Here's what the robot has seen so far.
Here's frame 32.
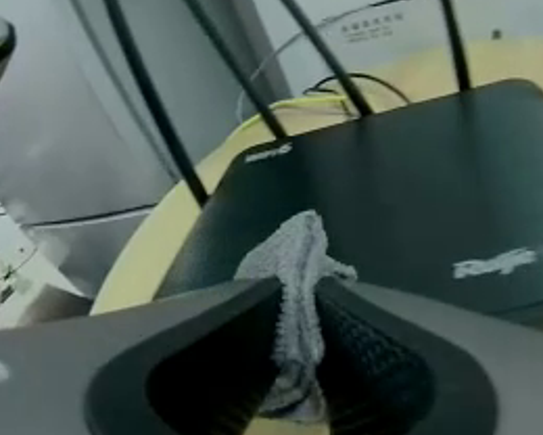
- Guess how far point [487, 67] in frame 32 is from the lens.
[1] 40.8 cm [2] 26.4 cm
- [2] 26.4 cm
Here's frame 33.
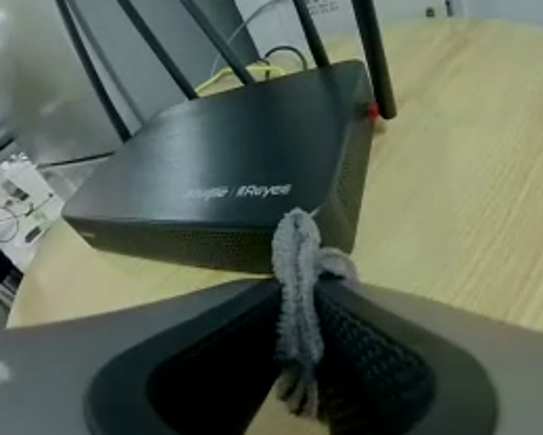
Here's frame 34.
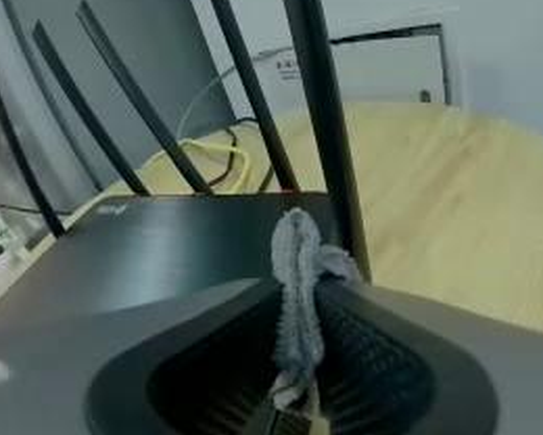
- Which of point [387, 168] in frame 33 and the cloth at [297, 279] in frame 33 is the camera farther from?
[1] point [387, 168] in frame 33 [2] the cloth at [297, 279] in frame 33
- [1] point [387, 168] in frame 33
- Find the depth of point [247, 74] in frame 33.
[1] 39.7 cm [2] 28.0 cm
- [2] 28.0 cm
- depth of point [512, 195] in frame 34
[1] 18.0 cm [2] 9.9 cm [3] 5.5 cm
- [1] 18.0 cm
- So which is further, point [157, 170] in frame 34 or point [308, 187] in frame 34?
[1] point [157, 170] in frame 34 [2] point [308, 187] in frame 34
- [1] point [157, 170] in frame 34
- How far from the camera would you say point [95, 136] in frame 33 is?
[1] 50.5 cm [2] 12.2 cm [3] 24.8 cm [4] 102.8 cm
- [1] 50.5 cm
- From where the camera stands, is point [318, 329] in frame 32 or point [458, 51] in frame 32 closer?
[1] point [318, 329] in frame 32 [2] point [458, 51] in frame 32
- [1] point [318, 329] in frame 32
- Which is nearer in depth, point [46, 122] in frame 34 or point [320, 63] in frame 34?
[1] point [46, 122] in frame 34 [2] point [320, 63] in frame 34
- [2] point [320, 63] in frame 34
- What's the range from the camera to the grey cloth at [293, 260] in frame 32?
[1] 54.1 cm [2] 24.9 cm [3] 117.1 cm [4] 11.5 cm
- [4] 11.5 cm
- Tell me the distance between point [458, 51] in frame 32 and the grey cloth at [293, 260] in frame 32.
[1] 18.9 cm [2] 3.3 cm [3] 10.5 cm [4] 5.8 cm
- [1] 18.9 cm
